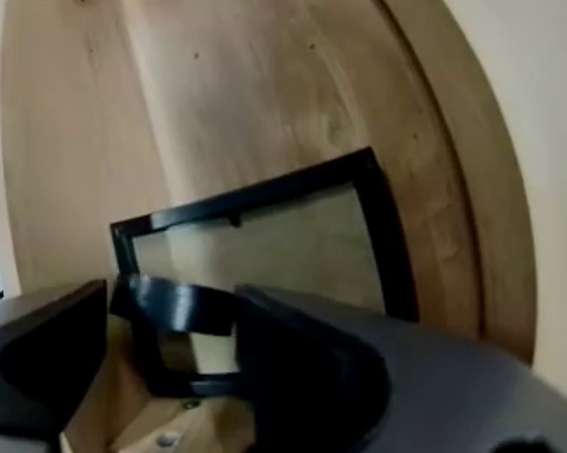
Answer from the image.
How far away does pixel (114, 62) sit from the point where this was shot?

12.9 cm

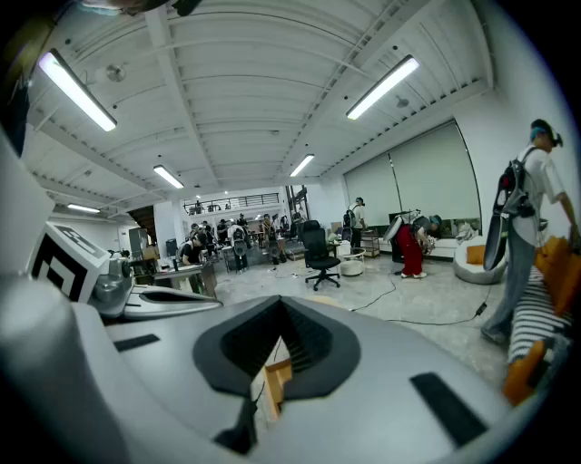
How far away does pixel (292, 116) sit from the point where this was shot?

179.9 cm

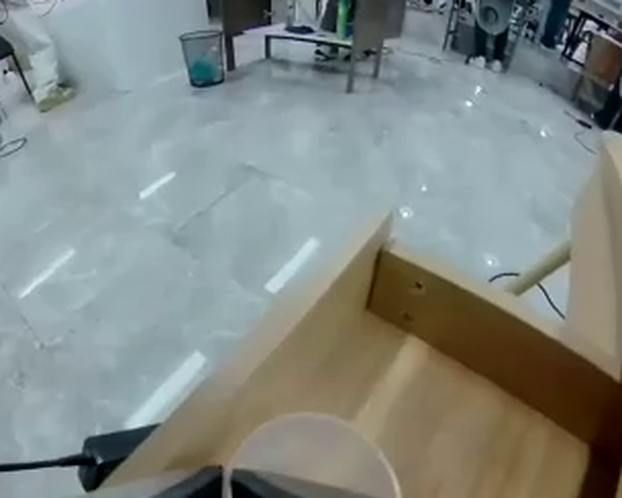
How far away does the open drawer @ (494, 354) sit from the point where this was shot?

18.7 cm

